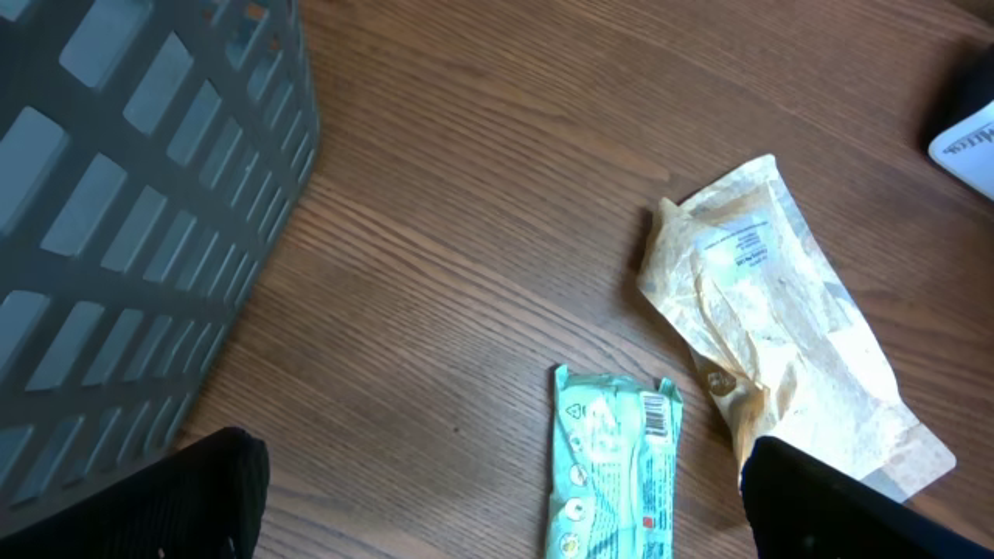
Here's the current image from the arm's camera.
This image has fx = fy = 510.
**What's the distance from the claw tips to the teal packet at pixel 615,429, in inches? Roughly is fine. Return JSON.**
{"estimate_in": 9}

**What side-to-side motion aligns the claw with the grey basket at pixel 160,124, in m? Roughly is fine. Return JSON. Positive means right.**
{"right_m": -0.10}

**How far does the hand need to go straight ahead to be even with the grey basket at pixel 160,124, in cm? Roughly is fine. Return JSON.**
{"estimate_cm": 8}

